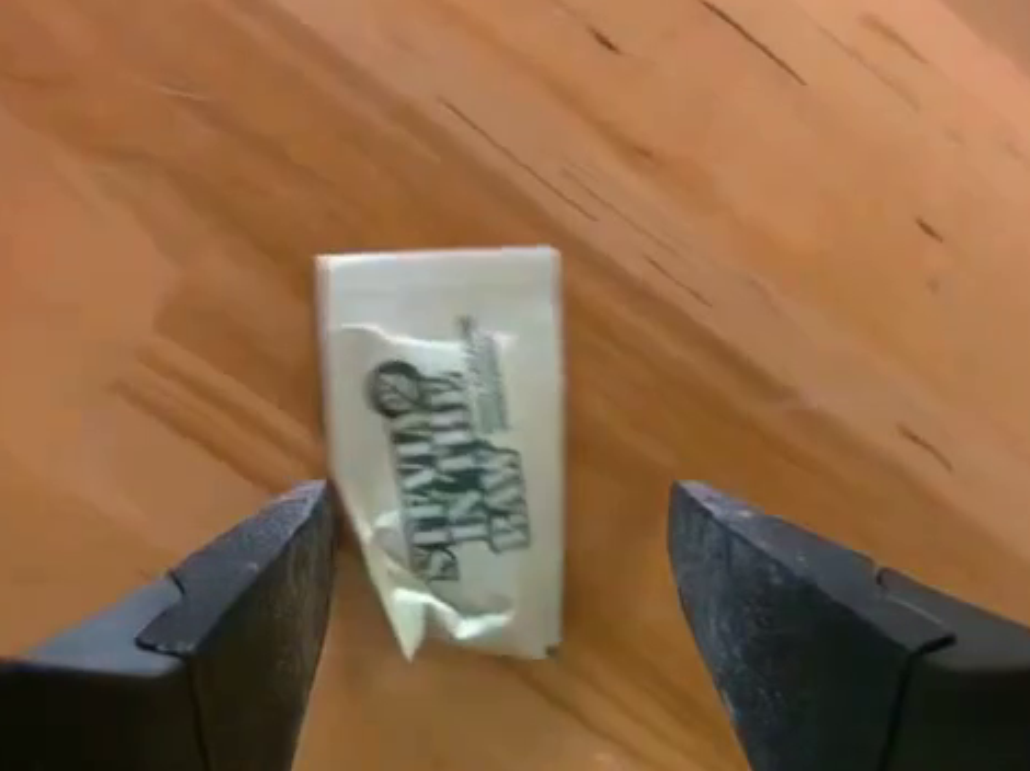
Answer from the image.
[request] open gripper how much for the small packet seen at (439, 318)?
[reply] Around 3.5 centimeters, I'd say.
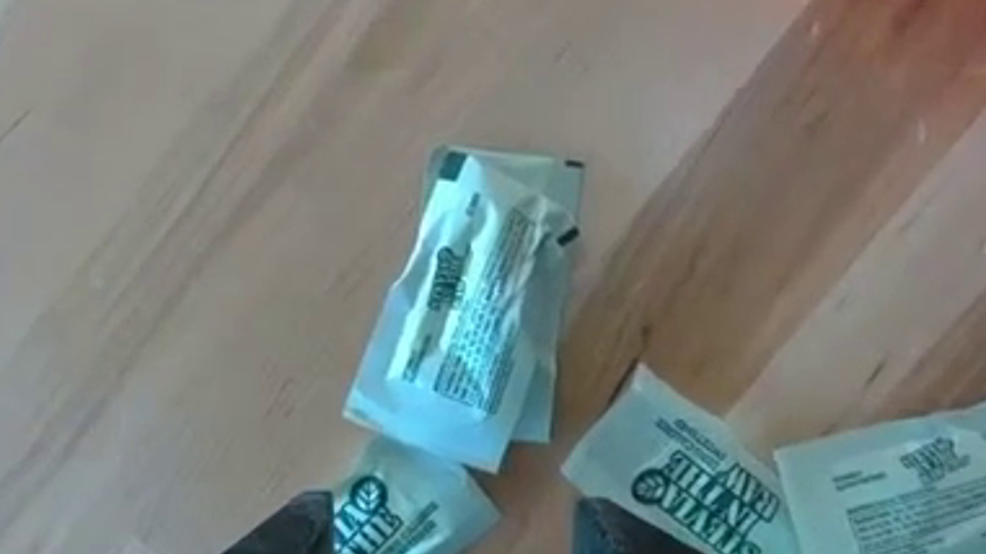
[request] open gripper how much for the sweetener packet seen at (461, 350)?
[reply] Around 3.7 centimeters, I'd say.
